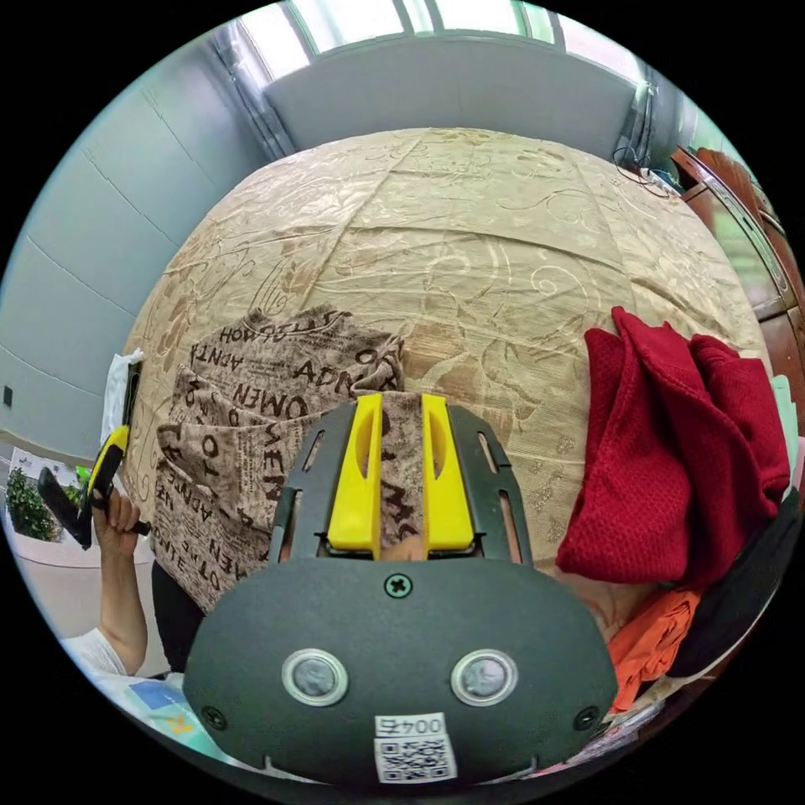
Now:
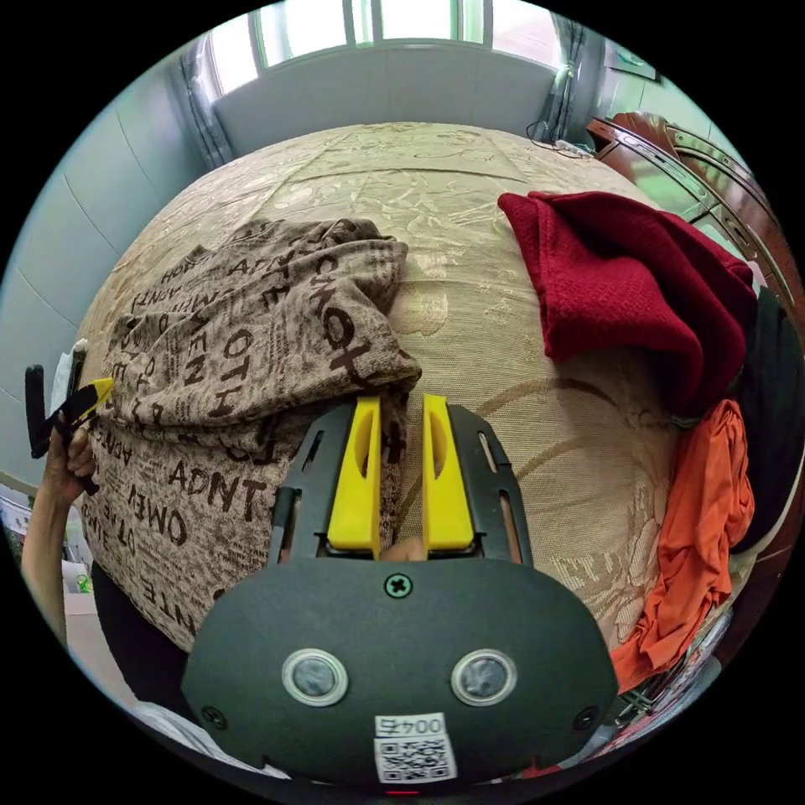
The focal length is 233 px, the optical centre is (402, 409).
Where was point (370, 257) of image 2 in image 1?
hidden
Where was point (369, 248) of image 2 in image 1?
hidden
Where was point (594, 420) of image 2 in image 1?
[579, 586]
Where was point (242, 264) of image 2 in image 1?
[307, 367]
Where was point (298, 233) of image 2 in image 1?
[365, 344]
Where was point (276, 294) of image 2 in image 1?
hidden
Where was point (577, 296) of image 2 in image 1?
[592, 547]
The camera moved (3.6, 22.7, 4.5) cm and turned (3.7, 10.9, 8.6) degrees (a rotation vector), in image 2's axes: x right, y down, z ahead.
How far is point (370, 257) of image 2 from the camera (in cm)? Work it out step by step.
Same point in image 1: hidden, so can't triangulate
Depth ≈ 23.9 cm
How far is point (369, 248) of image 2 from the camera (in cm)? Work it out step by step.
Same point in image 1: hidden, so can't triangulate
Depth ≈ 24.3 cm
